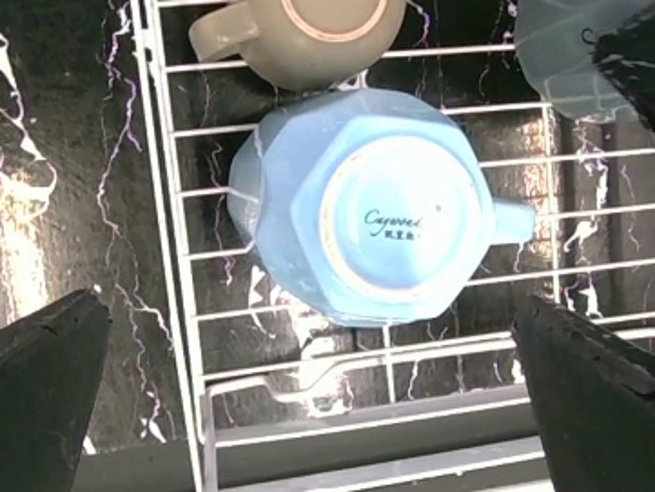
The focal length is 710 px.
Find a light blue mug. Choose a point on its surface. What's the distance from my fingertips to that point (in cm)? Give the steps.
Where the fingertips would meet: pixel (314, 315), depth ~ 14.9 cm
Light blue mug: pixel (363, 206), depth ~ 19.8 cm
Forward = object depth - fingertip depth = 19.8 - 14.9 = 4.9 cm
Right of the fingertips ~ 1.3 cm
Down from the fingertips ~ -2.4 cm
Straight-line distance = sqrt(forward**2 + right**2 + down**2) = sqrt(4.9**2 + 1.3**2 + (-2.4)**2) = 5.6 cm
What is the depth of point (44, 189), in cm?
32.9
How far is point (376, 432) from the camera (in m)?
0.369
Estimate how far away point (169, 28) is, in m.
0.332
